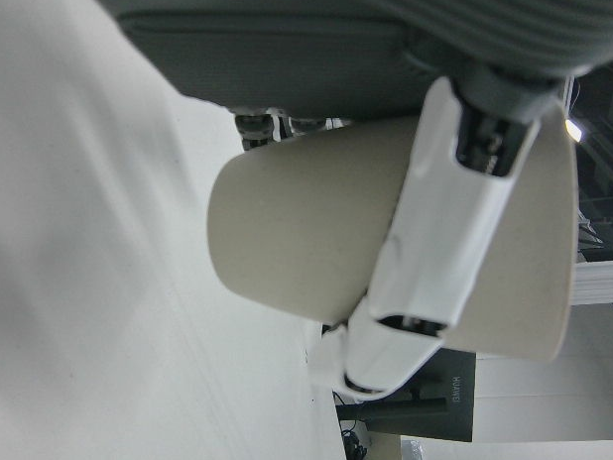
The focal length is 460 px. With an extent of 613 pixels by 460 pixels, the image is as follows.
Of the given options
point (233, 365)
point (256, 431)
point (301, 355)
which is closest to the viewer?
point (233, 365)

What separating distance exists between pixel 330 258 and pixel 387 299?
0.03m

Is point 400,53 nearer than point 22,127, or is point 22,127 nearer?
point 400,53

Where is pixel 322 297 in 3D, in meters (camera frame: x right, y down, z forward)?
(0.004, 0.017, 0.118)

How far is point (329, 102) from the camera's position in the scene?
95 mm

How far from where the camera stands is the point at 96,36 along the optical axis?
225 mm

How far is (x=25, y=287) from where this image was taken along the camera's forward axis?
169 millimetres

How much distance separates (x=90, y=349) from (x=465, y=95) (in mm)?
193

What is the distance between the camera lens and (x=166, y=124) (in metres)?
0.29

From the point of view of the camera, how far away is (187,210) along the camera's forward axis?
313 mm

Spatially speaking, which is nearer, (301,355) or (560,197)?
(560,197)

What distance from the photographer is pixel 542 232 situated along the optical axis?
92 mm

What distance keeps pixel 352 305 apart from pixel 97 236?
148 mm

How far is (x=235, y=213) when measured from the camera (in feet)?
0.42

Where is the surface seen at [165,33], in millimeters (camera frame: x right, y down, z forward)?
(-24, -34, 78)

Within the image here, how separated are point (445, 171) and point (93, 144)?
0.19 m

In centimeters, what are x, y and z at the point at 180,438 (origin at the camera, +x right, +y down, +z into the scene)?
(-7.6, 12.6, 27.6)

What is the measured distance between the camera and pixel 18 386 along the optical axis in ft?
0.53

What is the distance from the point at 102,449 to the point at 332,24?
20.9cm

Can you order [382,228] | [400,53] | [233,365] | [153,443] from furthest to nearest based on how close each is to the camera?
[233,365] > [153,443] > [382,228] > [400,53]

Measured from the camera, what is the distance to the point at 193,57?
0.08 metres

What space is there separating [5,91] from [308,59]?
0.464ft

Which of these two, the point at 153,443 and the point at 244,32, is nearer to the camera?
the point at 244,32
